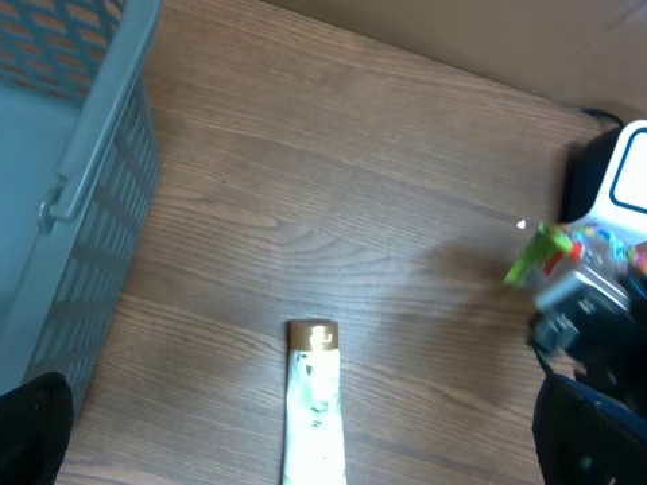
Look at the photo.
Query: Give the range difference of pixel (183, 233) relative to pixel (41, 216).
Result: 25 centimeters
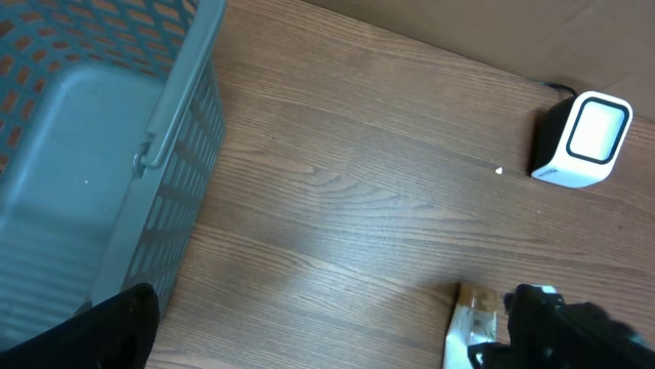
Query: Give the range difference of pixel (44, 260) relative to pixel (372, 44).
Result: -11 centimeters
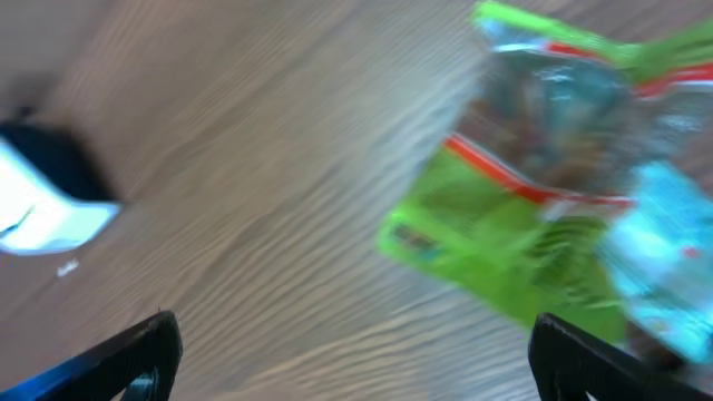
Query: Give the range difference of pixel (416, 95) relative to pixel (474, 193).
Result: 4 centimeters
